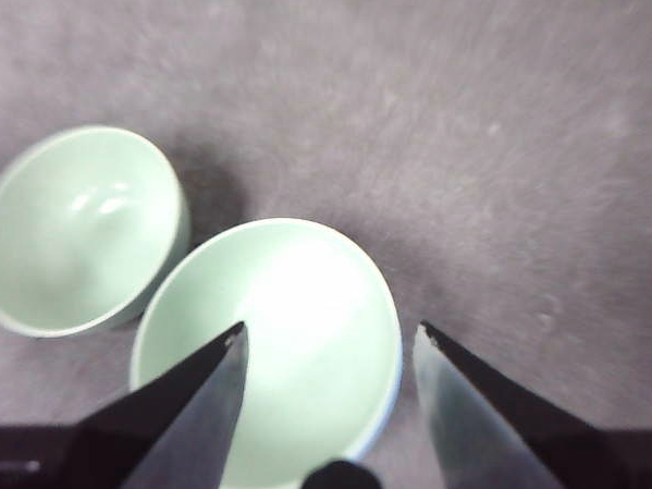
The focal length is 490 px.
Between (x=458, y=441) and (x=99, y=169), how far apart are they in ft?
1.023

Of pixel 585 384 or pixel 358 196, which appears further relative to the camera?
pixel 358 196

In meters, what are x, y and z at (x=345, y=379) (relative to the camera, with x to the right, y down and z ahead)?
(0.011, 0.072, 0.263)

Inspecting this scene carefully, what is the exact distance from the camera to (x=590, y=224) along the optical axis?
29.2 centimetres

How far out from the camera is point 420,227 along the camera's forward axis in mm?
314

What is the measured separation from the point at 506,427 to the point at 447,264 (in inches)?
8.82

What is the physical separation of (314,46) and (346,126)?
0.080m

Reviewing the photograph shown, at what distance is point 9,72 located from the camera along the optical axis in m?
0.434

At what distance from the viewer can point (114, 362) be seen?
324 millimetres

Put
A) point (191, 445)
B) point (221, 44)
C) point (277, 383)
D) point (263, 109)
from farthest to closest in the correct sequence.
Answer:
1. point (221, 44)
2. point (263, 109)
3. point (277, 383)
4. point (191, 445)

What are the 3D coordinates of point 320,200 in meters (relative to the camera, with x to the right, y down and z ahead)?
(-0.004, -0.030, 0.335)

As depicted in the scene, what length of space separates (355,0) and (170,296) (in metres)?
0.274

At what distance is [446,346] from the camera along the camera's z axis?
0.115 metres

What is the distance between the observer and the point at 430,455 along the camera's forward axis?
0.269 meters

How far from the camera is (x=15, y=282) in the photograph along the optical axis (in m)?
0.311

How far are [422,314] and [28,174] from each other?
10.58 inches

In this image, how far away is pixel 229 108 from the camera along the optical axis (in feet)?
1.233

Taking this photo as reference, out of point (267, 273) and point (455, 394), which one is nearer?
point (455, 394)

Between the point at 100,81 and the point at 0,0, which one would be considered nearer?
the point at 100,81

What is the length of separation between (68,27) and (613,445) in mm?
511

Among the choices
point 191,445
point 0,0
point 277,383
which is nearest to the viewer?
point 191,445

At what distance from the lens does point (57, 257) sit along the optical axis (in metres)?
0.339

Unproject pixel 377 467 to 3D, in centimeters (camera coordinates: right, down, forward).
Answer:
(2.8, 12.3, 27.2)
